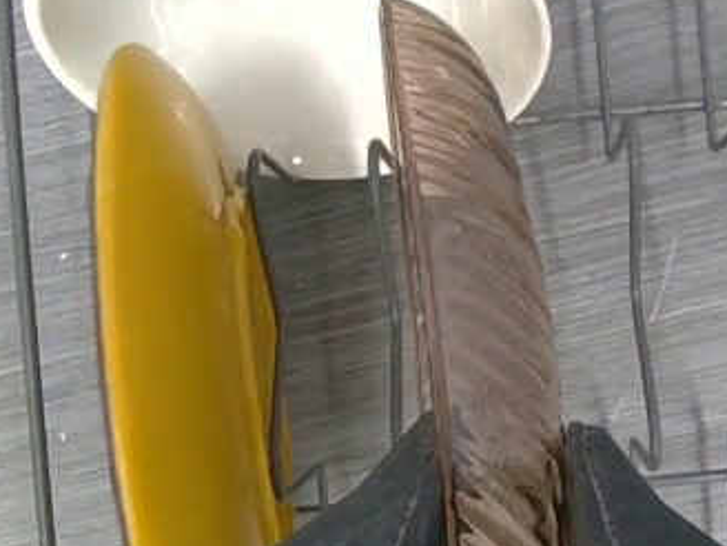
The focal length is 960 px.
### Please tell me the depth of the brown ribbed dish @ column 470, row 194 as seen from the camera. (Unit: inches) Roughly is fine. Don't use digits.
five inches

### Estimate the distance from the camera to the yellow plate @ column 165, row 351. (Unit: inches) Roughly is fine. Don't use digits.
six inches

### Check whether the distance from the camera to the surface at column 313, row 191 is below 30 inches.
yes

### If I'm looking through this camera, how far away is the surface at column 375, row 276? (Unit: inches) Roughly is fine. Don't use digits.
twelve inches

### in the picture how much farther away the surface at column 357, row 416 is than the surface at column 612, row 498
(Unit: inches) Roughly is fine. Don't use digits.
eight inches

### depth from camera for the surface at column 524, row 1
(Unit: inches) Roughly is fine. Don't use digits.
nine inches

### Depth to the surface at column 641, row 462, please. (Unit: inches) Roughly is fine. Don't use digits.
eleven inches

